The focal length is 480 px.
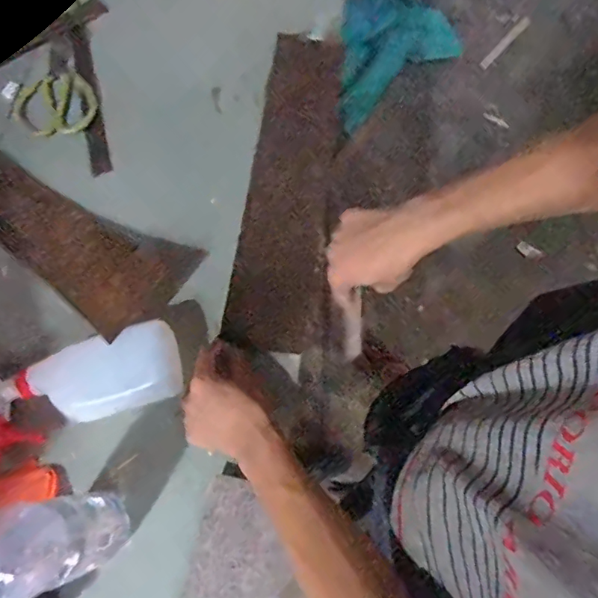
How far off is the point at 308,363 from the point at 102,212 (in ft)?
1.060

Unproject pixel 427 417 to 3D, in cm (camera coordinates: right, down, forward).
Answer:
(13.8, 12.7, 51.9)

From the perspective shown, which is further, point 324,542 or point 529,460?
point 324,542

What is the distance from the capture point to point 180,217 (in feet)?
2.082

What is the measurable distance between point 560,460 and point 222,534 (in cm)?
35.5

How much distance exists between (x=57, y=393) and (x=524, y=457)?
452mm

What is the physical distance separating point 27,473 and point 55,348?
0.441 feet

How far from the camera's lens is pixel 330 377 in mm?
551

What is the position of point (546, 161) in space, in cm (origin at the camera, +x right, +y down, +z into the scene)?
(19.4, -10.8, 37.8)

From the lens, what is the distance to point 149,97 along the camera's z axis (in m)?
0.678

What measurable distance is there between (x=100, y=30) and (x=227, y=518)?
655 millimetres

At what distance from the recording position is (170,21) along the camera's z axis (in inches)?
27.65

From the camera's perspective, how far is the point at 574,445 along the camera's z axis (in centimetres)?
24.6

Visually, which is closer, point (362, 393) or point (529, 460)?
point (529, 460)

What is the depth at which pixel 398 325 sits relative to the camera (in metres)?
0.529

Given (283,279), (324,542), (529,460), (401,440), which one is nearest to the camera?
(529,460)

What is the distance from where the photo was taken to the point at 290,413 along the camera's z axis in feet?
1.763

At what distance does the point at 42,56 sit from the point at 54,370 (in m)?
0.437

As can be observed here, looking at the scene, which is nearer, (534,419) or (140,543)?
(534,419)

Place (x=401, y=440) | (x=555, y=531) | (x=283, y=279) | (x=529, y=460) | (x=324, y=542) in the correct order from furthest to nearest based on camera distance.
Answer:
(x=283, y=279)
(x=401, y=440)
(x=324, y=542)
(x=529, y=460)
(x=555, y=531)

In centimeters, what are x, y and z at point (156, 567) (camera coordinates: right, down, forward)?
(-20.5, 38.7, 69.5)

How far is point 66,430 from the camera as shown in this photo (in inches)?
21.48

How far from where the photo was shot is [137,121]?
661 mm
